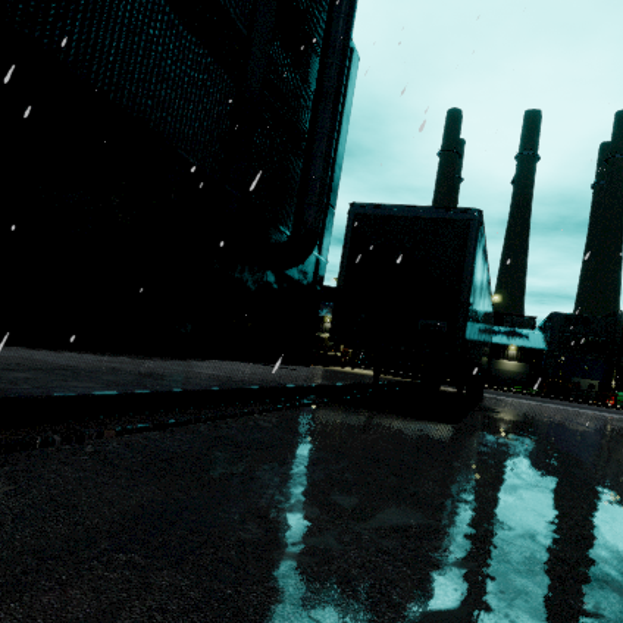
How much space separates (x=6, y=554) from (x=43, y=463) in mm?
1272

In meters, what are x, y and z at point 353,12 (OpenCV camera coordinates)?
(1.57, -10.44, 16.81)

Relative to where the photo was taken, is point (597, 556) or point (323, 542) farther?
point (597, 556)

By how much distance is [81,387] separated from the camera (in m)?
4.48

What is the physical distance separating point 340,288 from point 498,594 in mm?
7735

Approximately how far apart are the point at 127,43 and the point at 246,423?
8891mm

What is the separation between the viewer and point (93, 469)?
9.92ft

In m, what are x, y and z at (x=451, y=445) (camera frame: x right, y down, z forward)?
(1.82, 1.74, 5.80)

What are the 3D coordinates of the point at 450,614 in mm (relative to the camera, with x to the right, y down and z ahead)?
(533, 1161, 1703)

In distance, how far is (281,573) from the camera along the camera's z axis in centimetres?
190

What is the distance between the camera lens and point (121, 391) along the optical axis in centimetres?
457

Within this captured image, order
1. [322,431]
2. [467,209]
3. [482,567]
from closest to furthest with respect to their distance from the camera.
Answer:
1. [482,567]
2. [322,431]
3. [467,209]

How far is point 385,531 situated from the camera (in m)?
2.51

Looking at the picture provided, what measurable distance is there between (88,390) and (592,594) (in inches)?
159

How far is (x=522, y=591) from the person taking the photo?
195 cm

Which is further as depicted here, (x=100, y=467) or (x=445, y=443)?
(x=445, y=443)

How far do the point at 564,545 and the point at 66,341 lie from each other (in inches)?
375

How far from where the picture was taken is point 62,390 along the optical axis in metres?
4.15

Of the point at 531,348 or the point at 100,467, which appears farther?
the point at 531,348

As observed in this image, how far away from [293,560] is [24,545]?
1050mm

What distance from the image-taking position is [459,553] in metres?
2.31

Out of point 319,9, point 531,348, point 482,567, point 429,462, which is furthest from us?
point 531,348

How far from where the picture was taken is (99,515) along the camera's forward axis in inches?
91.2
